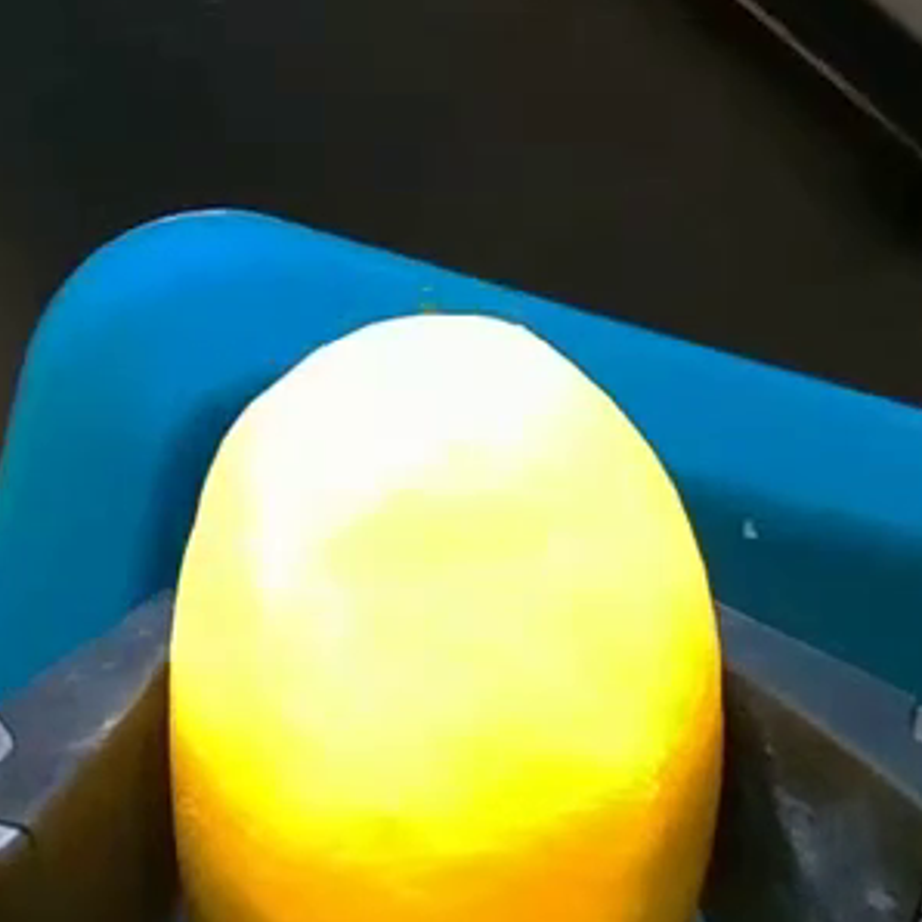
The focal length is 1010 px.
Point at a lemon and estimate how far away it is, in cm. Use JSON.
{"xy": [440, 666], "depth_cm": 8.0}
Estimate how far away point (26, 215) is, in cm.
17.0
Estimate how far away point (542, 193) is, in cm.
17.6
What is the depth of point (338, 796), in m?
0.076
